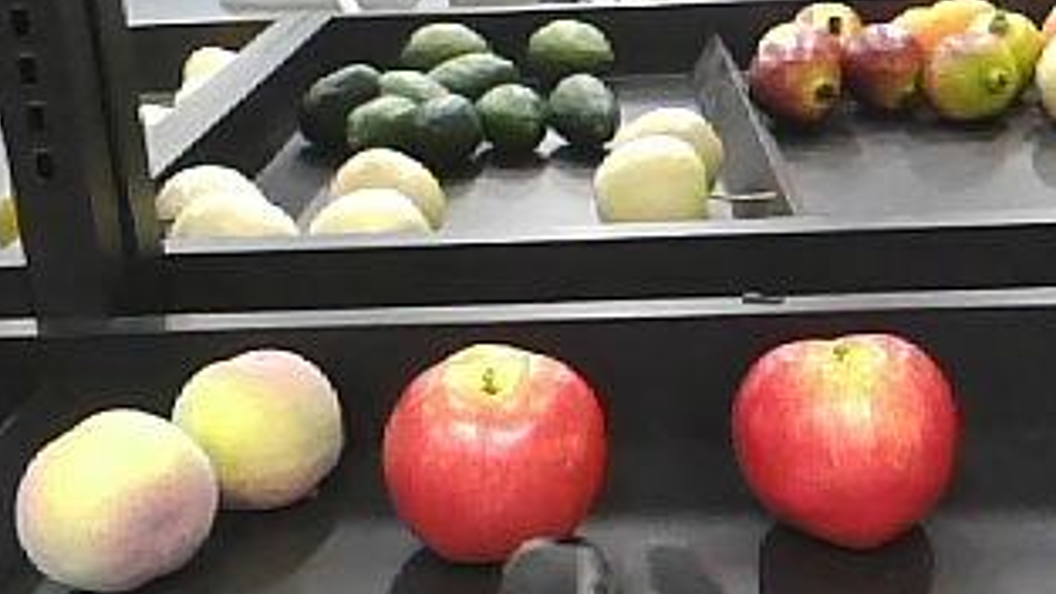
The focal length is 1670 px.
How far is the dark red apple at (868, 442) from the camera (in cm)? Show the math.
Actual size ≈ 9.4 cm
Endpoints: (737, 442), (956, 442)
Size in pixels = 956 - 737 = 219 px
Depth = focal length · actual size / size in pixels = 1670 · 9.4 / 219 = 71.7 cm
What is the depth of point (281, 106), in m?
1.413
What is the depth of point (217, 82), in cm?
134.4
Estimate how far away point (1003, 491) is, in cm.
77.6
